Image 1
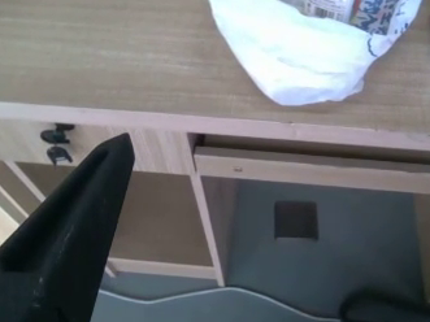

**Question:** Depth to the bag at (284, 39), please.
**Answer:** Approx. 41.0 cm

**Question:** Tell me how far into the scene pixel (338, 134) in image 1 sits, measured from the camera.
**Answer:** Approx. 43.8 cm

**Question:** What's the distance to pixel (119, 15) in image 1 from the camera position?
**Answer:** Approx. 54.3 cm

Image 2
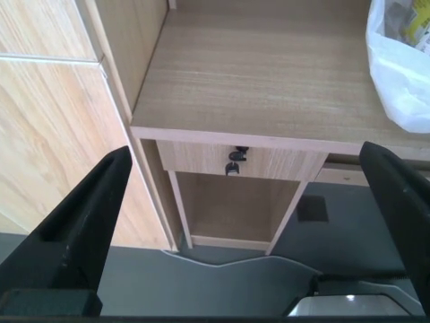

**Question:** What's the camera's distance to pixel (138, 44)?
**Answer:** Approx. 46.3 cm

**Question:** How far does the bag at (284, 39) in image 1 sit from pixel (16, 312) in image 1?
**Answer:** Approx. 37.7 cm

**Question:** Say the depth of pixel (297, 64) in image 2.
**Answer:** Approx. 53.2 cm

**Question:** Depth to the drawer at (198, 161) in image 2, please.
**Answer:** Approx. 52.6 cm

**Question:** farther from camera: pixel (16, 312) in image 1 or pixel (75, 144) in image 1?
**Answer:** Pixel (75, 144) in image 1

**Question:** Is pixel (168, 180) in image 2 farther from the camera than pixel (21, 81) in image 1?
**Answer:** Yep

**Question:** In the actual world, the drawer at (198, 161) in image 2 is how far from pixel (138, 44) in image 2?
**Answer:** Approx. 21.3 cm

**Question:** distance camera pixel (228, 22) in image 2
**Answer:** Approx. 60.4 cm

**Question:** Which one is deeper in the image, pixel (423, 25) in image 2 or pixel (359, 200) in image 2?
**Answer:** Pixel (359, 200) in image 2

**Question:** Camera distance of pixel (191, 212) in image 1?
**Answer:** Approx. 105.0 cm

